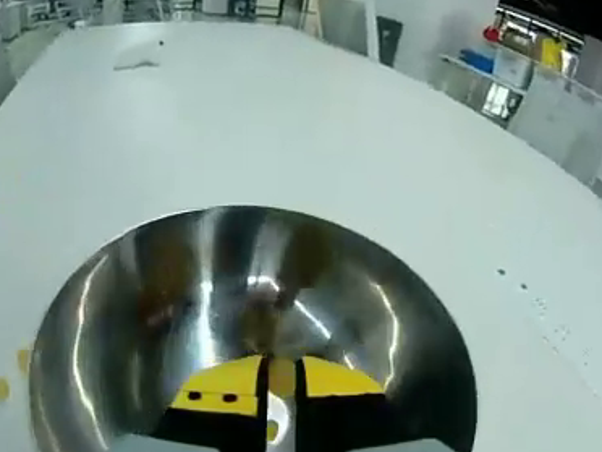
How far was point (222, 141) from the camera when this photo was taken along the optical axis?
0.452m

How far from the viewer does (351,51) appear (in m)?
1.294

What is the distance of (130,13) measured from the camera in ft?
14.314

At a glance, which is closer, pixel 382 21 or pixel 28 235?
pixel 28 235

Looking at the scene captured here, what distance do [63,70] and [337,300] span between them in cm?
85.6

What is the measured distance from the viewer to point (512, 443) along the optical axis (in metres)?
0.184

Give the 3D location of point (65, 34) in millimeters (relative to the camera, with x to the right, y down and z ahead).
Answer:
(-981, -778, 1006)

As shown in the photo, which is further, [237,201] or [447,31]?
[447,31]

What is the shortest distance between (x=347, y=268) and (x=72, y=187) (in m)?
0.313

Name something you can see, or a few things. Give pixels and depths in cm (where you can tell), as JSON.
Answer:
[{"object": "stainless steel bowl", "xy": [250, 341]}, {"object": "desk", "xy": [397, 132], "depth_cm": 60.9}]

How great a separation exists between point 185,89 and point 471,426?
665 mm

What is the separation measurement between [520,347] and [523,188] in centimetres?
39.0

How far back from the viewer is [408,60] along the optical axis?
2.570 meters

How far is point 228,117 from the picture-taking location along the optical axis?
523 mm

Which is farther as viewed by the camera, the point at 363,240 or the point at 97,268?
the point at 363,240

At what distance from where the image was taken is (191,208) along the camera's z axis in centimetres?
33.3

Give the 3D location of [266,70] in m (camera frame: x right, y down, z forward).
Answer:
(-0.085, -0.389, 0.793)

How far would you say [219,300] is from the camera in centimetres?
19.3
